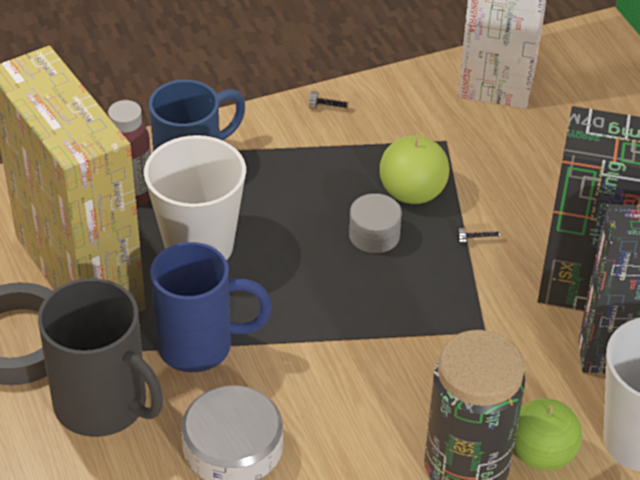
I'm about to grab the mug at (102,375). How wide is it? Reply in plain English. From the image, the width of the mug at (102,375) is estimated at 0.08 m.
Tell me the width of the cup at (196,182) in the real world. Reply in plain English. Width-wise, the cup at (196,182) comes in at 0.08 m.
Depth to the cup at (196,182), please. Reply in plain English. The cup at (196,182) is at a depth of 1.50 m.
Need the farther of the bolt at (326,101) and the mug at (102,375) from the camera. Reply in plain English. Comparing the mug at (102,375) and the bolt at (326,101), the more distant object is the bolt.
